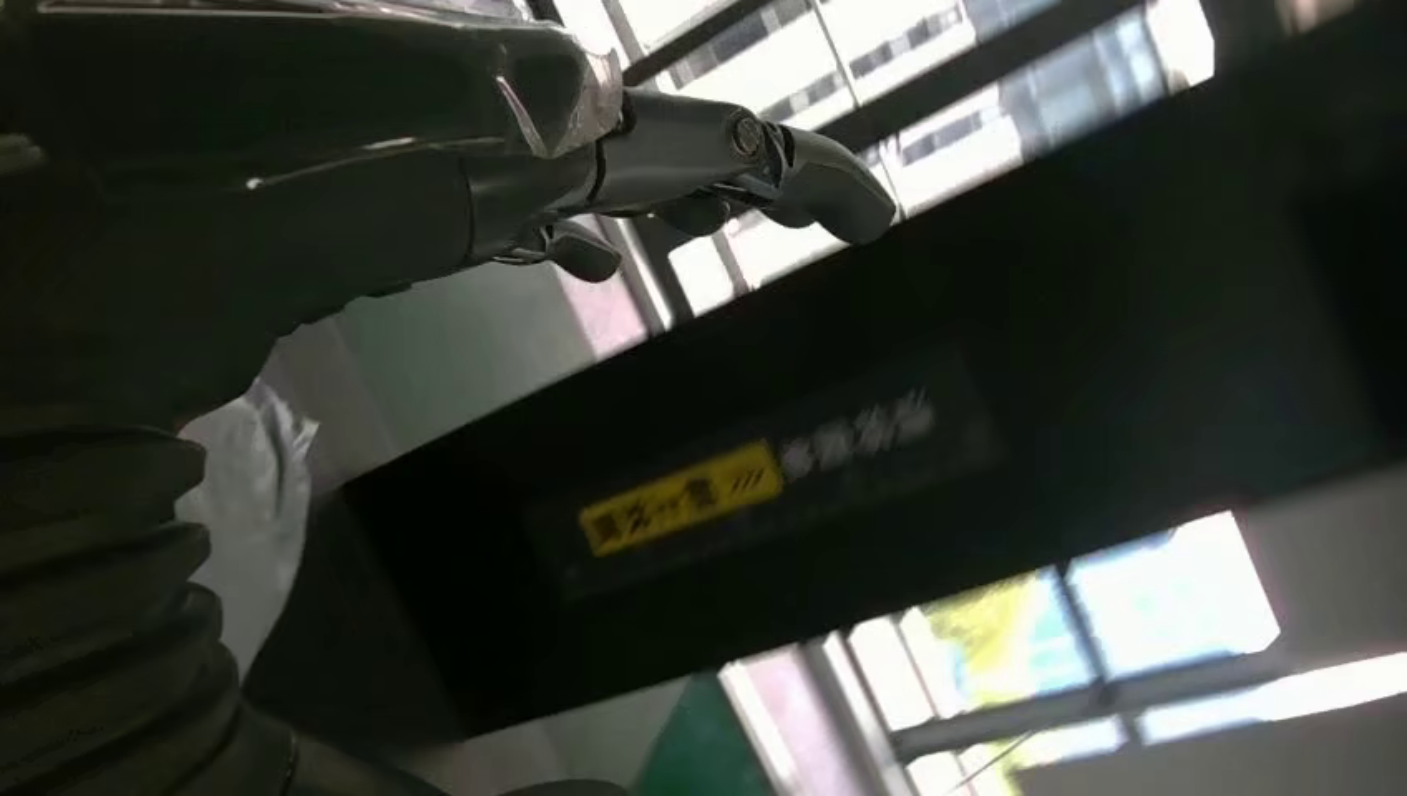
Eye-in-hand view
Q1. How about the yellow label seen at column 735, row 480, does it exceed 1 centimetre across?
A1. Yep

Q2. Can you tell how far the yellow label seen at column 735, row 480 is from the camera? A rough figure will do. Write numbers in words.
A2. Thirty-one centimetres

